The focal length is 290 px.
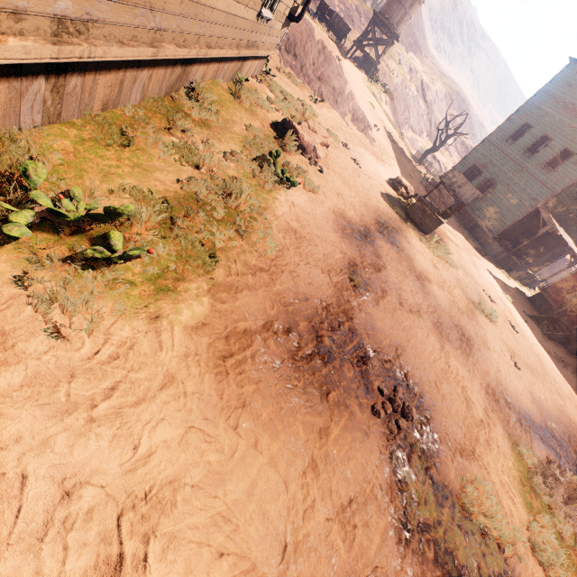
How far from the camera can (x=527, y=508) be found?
4.59m

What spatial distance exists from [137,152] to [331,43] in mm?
18023

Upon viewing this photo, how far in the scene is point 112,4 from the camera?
3.02 meters

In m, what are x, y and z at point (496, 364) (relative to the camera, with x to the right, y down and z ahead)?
(5.45, 2.00, 7.57)

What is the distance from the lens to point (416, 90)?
42.9 meters

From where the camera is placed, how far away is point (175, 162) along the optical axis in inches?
175

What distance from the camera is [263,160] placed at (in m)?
6.50

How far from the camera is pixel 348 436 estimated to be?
332 cm

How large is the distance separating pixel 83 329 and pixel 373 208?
30.5 feet

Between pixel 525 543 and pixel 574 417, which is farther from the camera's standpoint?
pixel 574 417

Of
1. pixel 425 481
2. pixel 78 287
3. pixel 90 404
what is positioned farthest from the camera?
pixel 425 481

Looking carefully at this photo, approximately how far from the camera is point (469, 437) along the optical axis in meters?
4.83

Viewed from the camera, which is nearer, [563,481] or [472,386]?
[563,481]

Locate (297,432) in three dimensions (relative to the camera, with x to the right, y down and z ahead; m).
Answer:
(0.09, 1.47, 2.96)

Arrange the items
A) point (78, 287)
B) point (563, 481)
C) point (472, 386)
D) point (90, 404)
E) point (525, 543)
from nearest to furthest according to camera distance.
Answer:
point (90, 404), point (78, 287), point (525, 543), point (563, 481), point (472, 386)

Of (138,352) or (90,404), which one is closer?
(90,404)

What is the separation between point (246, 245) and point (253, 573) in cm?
351

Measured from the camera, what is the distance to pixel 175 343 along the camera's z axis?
272 cm

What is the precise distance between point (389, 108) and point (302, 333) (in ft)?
108

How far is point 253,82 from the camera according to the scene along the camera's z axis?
33.8ft

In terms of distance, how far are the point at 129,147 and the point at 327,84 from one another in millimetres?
16018

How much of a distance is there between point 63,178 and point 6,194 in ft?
1.88

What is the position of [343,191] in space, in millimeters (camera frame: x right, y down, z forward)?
(1671, -2968, 8836)
